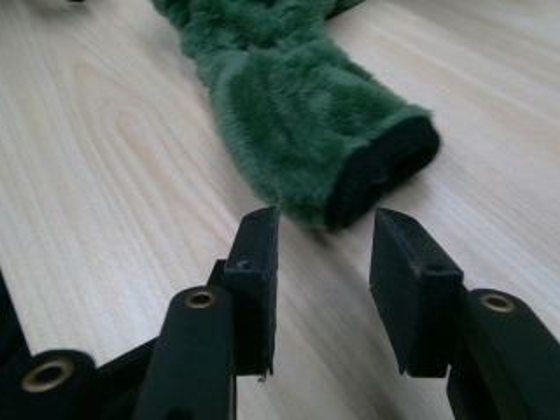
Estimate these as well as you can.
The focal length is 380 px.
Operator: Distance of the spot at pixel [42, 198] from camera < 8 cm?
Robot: no
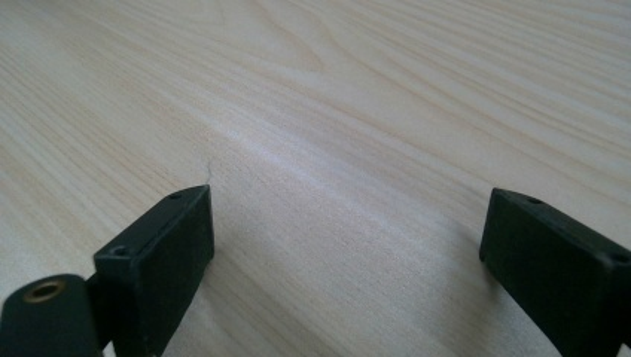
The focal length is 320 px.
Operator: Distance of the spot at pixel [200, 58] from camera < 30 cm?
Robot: yes
